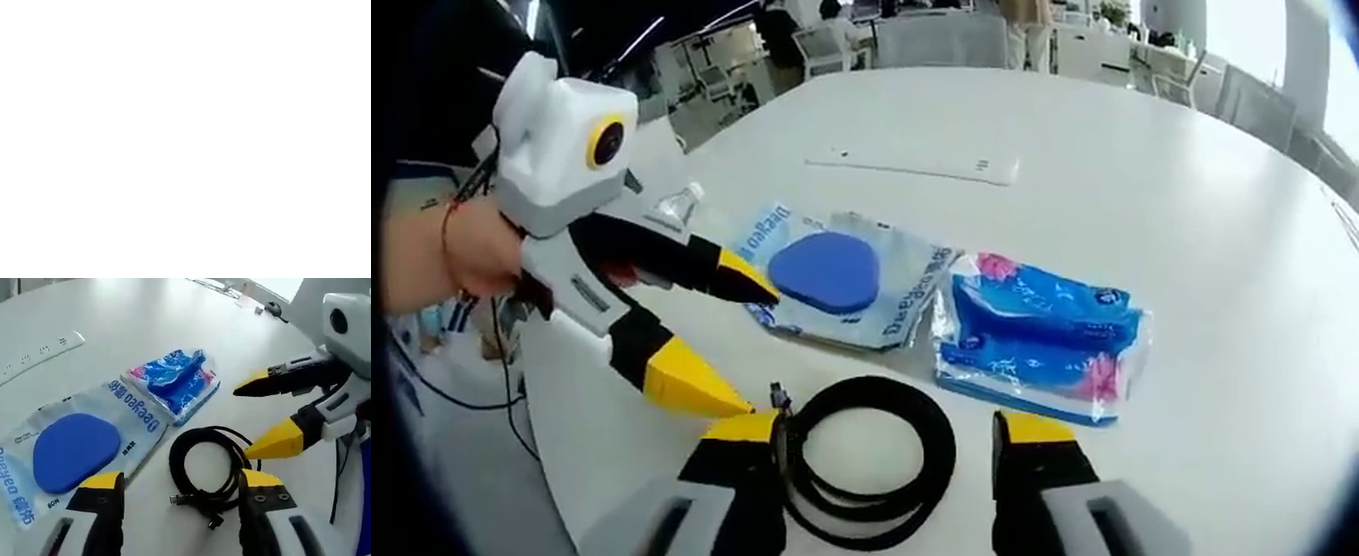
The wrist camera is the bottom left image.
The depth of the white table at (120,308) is 15.1 inches.
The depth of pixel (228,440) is 9.0 inches.
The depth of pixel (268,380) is 6.8 inches.
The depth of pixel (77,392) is 8.1 inches.
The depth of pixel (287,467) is 9.5 inches.
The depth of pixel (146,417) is 7.7 inches.
